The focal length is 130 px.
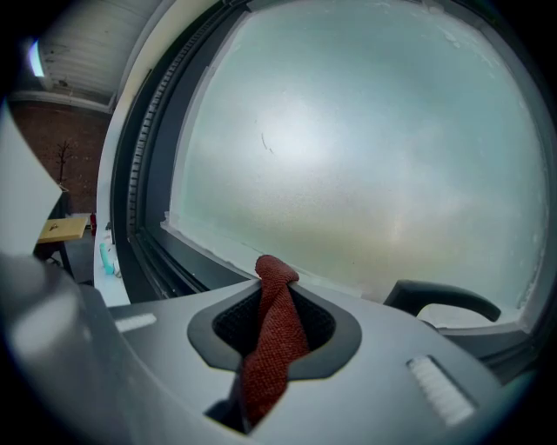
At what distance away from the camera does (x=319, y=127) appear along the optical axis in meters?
0.111

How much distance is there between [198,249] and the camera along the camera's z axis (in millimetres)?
192

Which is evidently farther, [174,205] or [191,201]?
[174,205]

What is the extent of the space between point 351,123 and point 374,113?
2.6cm

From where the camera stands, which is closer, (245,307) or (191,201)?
(245,307)

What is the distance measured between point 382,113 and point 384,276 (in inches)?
5.79

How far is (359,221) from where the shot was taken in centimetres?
10.2

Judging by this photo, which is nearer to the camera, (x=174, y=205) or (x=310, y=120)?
(x=310, y=120)

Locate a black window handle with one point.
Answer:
(439, 299)

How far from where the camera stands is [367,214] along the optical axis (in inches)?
3.88

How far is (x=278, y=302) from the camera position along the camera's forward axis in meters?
0.085

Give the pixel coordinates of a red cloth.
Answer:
(271, 340)

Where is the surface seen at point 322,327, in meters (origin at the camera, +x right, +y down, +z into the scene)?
(0.025, 0.062, 0.060)

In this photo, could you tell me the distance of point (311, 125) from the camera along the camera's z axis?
0.114 meters

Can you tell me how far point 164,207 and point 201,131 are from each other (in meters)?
0.174

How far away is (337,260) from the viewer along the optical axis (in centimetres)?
11.2

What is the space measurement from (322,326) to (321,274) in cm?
6.1

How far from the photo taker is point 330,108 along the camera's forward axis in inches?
4.07

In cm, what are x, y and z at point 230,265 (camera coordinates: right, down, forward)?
(-6.8, 6.6, 17.1)
